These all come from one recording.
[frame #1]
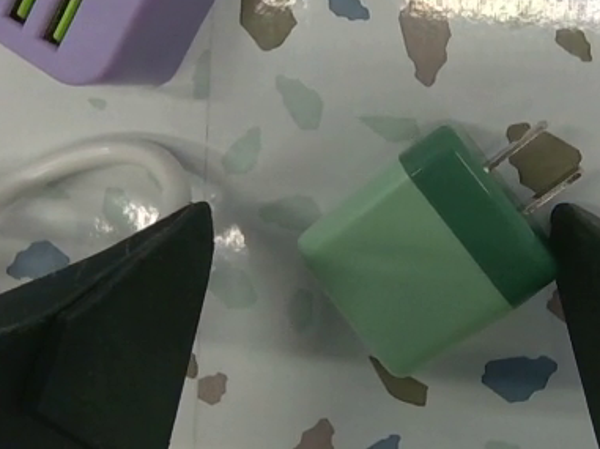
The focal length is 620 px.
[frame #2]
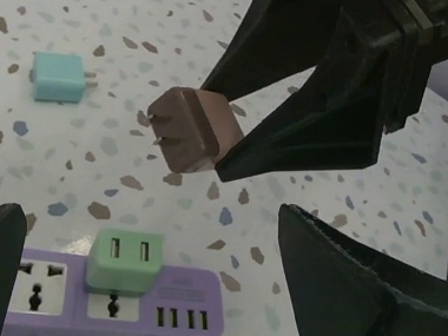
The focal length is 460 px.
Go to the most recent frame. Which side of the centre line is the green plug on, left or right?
Left

